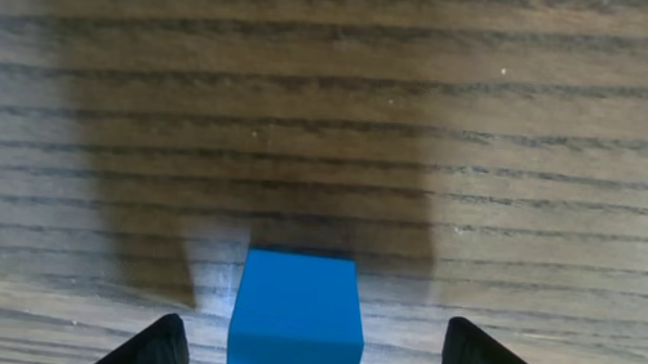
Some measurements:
I need to line up with the blue cube located at <294, 340>. How far sideways, in millimetres? Leave out the unit. Use signs: + is right.

-4

